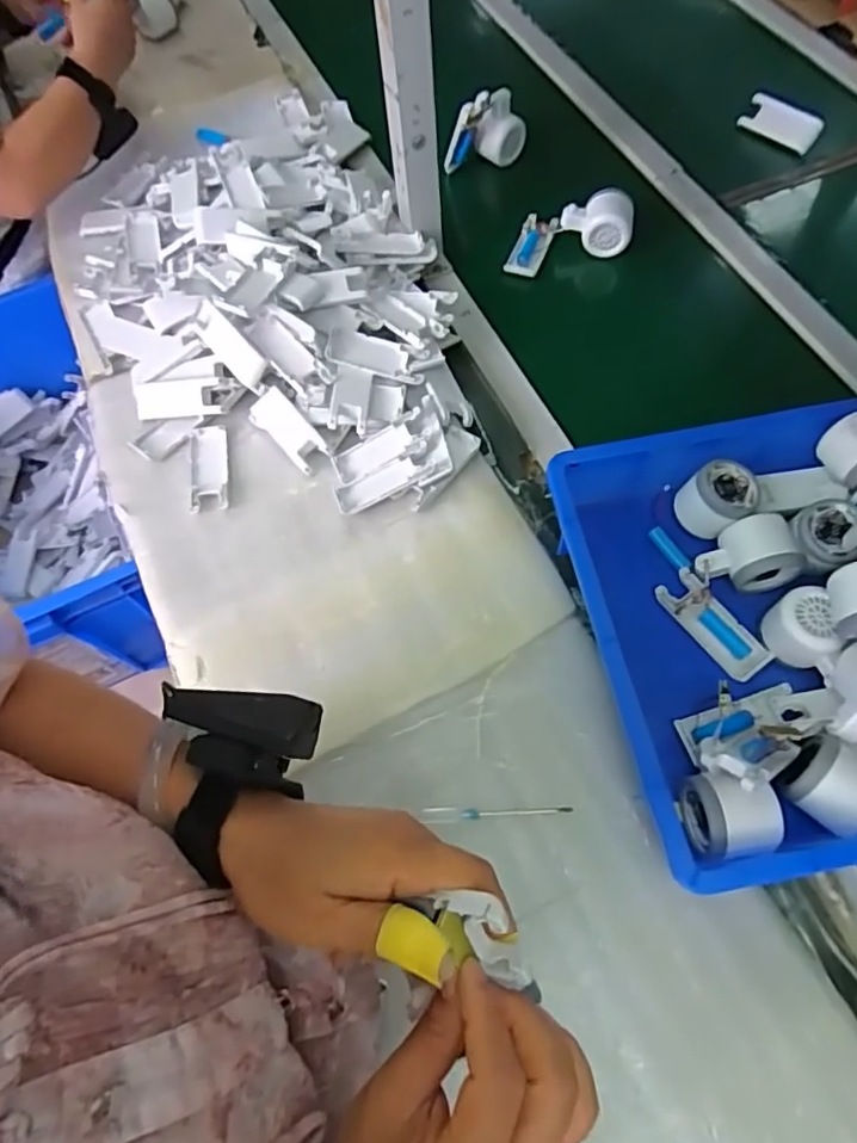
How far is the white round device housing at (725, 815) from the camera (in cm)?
49.2
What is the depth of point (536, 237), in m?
0.783
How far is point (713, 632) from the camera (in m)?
0.576
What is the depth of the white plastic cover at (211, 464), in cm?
69.2
